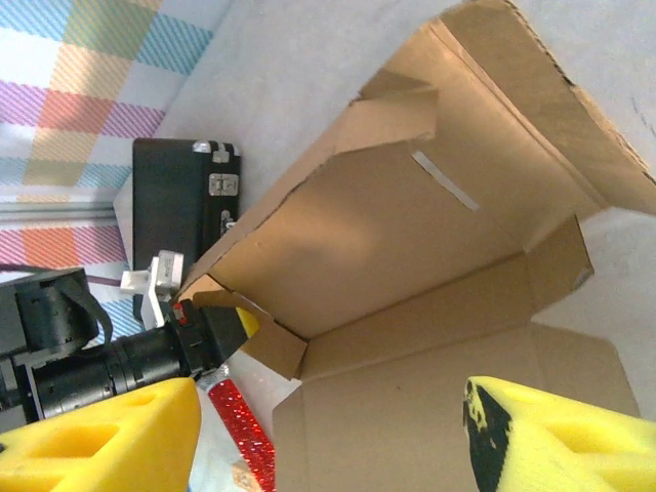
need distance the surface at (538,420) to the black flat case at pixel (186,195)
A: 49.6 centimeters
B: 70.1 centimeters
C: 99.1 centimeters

A

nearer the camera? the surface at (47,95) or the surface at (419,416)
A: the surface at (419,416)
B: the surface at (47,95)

A

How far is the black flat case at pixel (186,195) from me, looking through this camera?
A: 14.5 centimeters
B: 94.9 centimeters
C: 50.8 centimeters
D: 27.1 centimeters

C

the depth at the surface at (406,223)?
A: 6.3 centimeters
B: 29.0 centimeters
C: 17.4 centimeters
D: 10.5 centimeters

B

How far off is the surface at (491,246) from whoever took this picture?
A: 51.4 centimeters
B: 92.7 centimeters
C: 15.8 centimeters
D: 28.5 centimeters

D

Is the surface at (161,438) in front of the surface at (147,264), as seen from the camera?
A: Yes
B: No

A

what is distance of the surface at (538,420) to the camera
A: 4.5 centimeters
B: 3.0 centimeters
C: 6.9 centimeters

C

